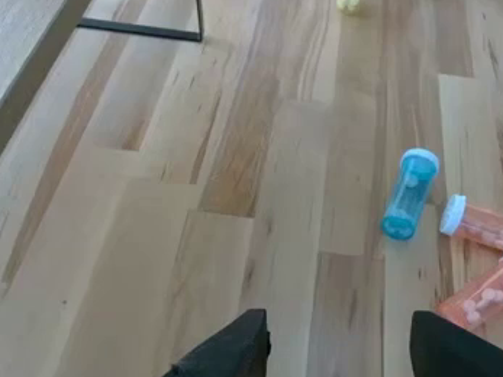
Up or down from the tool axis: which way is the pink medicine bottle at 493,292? Down.
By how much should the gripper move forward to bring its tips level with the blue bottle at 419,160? About 22.7 centimetres.
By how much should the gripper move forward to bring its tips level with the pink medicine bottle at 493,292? About 16.5 centimetres.
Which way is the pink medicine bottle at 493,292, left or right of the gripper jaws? Right.
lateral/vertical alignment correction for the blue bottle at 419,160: 6.8 centimetres to the right, then 0.5 centimetres up.
